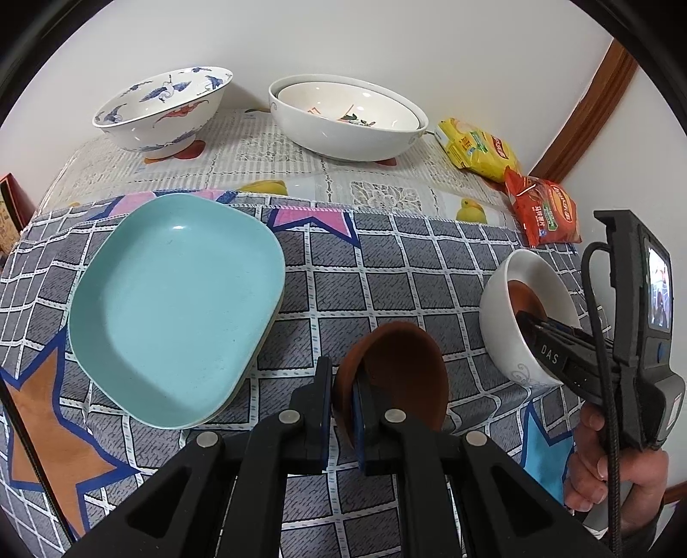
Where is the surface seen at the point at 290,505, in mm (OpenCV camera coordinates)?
(-30, 125, 122)

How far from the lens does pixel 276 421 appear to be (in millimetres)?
76

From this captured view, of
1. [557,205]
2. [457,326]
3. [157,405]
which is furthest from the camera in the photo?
[557,205]

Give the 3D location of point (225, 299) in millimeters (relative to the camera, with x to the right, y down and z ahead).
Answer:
(-74, 0, 162)

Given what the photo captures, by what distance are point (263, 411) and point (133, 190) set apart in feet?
0.852

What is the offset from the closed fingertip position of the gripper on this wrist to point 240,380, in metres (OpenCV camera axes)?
(-0.050, 0.007, -0.008)

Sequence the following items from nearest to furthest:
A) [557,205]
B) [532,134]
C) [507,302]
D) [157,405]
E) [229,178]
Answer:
[157,405] → [507,302] → [229,178] → [557,205] → [532,134]

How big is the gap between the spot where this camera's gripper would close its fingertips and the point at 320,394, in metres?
0.038

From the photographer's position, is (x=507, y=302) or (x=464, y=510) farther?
(x=507, y=302)

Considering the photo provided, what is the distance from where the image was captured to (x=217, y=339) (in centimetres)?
15.2

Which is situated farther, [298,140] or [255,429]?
[298,140]

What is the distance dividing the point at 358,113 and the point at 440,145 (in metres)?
0.158

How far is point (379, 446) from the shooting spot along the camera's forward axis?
2.83 inches

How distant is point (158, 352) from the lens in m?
0.139

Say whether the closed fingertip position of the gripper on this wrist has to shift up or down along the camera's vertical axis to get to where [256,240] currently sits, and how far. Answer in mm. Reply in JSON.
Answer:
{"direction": "up", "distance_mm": 72}

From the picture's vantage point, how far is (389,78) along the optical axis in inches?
12.01

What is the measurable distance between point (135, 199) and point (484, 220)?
394 millimetres

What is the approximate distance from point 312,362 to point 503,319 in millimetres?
136

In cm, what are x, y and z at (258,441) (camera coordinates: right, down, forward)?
(-2.3, 4.1, 6.6)

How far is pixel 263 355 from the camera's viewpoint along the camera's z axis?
6.56 inches

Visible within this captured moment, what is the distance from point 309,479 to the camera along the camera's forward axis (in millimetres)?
132

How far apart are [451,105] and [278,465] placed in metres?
0.536

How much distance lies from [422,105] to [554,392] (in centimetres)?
47.0

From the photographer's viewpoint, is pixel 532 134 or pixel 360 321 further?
pixel 532 134

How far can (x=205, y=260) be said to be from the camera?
16.7 centimetres

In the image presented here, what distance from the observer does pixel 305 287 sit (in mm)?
193

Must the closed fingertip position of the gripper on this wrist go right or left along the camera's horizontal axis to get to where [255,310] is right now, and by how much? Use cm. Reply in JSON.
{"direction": "left", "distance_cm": 5.2}
